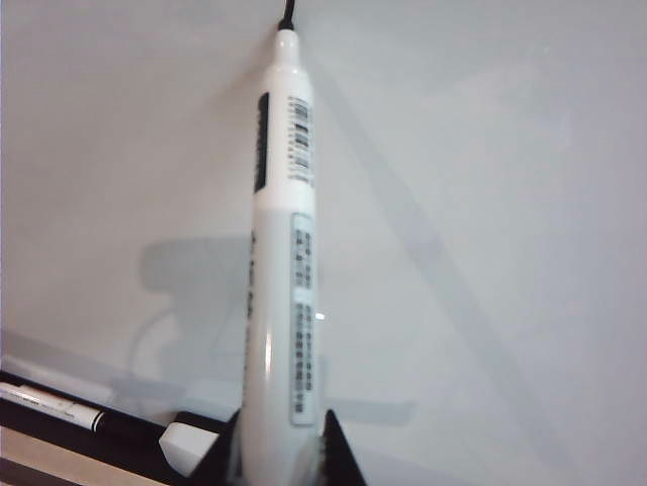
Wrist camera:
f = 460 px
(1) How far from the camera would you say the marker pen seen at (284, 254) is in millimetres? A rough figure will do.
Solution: 104
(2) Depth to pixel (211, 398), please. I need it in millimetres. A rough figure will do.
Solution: 318
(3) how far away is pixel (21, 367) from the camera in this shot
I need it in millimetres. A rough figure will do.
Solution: 373
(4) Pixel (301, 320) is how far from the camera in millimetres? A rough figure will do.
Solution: 100
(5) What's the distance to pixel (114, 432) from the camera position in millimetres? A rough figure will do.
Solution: 371
